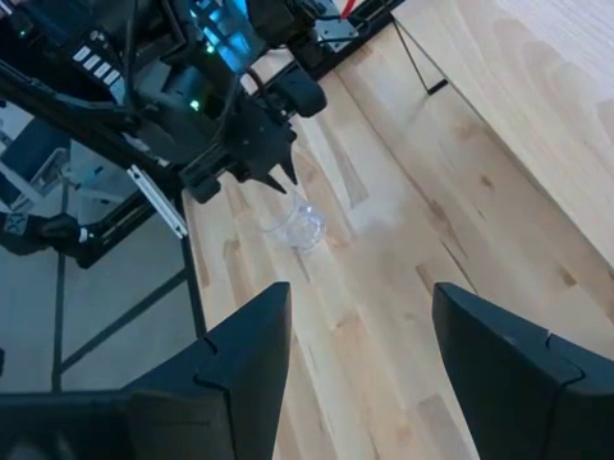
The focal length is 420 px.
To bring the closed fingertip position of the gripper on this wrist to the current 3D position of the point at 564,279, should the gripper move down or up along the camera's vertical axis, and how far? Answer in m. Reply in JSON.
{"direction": "down", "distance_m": 0.031}

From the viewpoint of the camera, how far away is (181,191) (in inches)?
33.06

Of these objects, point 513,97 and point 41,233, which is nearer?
point 513,97

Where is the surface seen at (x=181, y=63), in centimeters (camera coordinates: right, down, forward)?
(-10.4, -13.9, 35.2)

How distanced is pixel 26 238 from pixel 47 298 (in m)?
2.25

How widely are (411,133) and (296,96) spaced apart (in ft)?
0.68

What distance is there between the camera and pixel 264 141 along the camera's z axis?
39.7cm

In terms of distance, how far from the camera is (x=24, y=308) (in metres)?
2.82

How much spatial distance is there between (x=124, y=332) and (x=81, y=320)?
43.5 cm

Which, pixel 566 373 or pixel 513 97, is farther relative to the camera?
pixel 513 97

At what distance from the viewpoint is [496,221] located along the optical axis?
46.3cm

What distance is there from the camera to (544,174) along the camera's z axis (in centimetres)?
30.6

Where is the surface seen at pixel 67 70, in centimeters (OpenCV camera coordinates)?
(-98.5, -65.7, 176.6)

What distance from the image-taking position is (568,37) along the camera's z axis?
34.0 centimetres

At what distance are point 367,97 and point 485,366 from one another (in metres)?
0.63

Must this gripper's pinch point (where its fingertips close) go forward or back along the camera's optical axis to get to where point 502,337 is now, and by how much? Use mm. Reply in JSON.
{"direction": "back", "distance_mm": 35}

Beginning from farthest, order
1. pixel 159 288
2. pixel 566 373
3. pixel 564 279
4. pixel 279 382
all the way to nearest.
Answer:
pixel 159 288
pixel 564 279
pixel 279 382
pixel 566 373

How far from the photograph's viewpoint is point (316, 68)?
0.74m

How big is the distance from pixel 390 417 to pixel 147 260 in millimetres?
2076

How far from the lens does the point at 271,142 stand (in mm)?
404

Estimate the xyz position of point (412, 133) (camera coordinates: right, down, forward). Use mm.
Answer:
(150, -137, 582)

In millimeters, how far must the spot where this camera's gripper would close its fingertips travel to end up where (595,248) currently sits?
243

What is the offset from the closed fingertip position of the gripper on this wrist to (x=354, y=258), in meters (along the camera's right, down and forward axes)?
(0.046, 0.020, 0.441)

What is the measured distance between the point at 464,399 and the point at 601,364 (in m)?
0.03

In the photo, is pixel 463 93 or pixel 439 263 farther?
pixel 439 263

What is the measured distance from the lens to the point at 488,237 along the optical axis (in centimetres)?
46.1

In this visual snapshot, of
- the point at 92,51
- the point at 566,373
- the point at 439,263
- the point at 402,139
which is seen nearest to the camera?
the point at 566,373
